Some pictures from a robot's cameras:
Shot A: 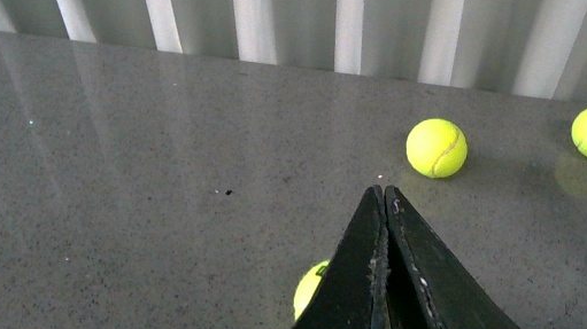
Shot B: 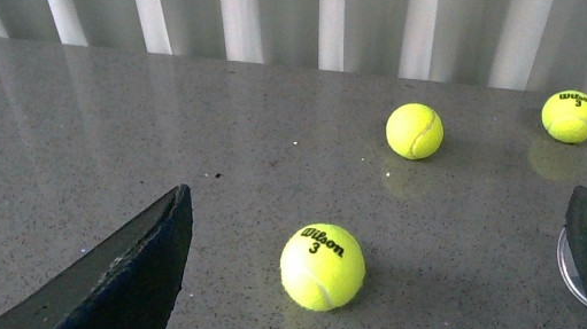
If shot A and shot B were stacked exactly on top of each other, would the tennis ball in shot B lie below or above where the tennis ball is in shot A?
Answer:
Below
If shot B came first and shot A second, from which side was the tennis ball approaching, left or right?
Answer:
Left
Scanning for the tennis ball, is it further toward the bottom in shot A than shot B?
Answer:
No
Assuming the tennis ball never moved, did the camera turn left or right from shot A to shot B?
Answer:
Right
